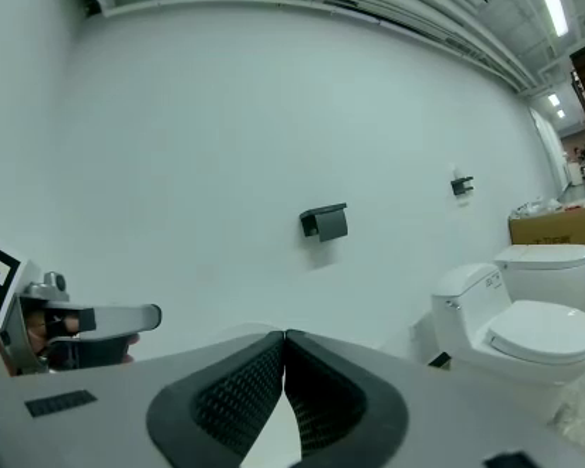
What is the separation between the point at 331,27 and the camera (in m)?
1.09

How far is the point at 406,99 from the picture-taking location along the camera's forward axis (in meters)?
1.19

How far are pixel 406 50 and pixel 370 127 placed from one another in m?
1.11

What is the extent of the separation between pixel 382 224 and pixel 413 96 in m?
1.02

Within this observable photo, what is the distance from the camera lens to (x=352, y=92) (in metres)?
1.05

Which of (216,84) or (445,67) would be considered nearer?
(216,84)

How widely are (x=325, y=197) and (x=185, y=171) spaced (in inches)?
23.84

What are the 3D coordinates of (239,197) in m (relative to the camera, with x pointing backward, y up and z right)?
(-0.829, 0.147, -0.213)

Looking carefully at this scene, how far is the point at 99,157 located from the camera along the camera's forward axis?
2.206 feet

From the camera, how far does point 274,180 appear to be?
876mm

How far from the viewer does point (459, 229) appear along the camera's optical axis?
120.5 cm

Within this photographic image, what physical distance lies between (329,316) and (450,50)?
2.78m

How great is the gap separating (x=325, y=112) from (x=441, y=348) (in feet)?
4.30

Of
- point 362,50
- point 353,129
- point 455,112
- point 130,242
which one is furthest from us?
point 455,112

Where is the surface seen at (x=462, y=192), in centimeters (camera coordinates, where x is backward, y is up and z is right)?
(-124.1, 27.3, 119.2)

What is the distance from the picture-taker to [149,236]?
720 millimetres

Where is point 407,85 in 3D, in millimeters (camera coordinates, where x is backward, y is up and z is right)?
(-1218, 1055, 834)

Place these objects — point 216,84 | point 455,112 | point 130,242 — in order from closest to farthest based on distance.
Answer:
point 130,242 → point 216,84 → point 455,112

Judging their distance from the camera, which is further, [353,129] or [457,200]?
[457,200]

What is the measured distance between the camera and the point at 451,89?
141.8 cm

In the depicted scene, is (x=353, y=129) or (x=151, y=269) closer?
(x=151, y=269)

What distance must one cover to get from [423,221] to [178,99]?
4.603 feet

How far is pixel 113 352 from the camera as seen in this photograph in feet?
0.54
